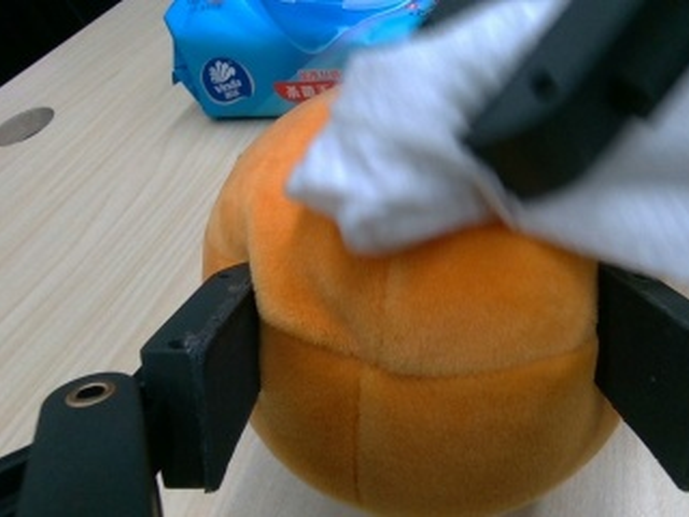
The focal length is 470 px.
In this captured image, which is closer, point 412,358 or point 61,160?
point 412,358

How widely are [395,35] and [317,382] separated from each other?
0.686ft

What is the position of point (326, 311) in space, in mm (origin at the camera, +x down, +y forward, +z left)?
(9, 77, 3)

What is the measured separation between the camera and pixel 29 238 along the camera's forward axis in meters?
0.288

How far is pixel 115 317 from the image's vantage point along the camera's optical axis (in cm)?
23.1

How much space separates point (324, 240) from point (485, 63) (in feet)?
0.115

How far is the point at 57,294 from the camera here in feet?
0.828

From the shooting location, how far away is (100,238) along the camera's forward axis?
27.3cm

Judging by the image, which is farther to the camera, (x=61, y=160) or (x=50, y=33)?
(x=50, y=33)

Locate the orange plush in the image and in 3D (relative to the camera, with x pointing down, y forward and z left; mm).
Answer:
[414, 356], at (15, 73, -11)

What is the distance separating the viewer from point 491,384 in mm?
73

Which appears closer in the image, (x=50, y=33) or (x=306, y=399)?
(x=306, y=399)

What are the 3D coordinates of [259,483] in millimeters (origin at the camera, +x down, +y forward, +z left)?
(78, 165, 29)

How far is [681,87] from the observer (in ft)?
0.203

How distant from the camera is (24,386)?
21.9 centimetres

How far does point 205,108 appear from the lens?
0.311 meters

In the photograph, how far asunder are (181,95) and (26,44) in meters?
1.640

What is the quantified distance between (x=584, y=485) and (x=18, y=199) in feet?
1.157
